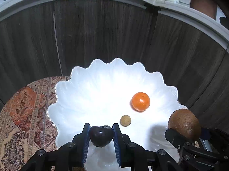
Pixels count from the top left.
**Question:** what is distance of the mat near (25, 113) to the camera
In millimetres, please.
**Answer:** approx. 205 millimetres

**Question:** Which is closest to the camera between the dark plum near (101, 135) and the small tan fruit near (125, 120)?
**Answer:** the dark plum

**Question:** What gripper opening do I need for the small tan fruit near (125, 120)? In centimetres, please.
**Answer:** approx. 2.4 centimetres

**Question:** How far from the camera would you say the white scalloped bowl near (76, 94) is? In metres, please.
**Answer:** approx. 0.223 metres

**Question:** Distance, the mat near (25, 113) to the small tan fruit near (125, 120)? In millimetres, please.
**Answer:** approx. 245 millimetres

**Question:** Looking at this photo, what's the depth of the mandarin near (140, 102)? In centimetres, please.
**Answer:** approx. 21.1 centimetres

